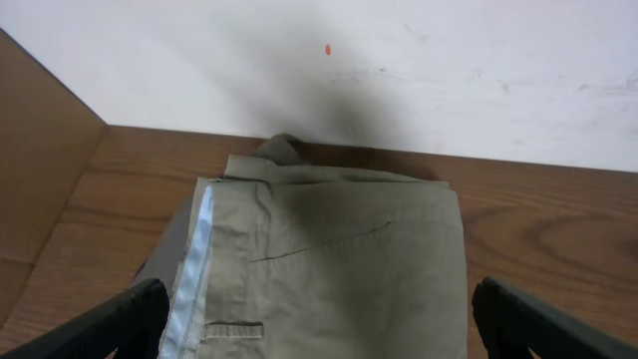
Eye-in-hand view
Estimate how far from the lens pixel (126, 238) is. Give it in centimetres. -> 41.6 cm
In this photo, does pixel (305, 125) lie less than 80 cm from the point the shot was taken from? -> yes
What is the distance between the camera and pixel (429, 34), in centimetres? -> 28.1 cm
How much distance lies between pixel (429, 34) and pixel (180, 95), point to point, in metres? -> 0.302 m
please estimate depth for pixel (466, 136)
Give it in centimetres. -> 40.0 cm
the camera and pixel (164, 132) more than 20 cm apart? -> yes
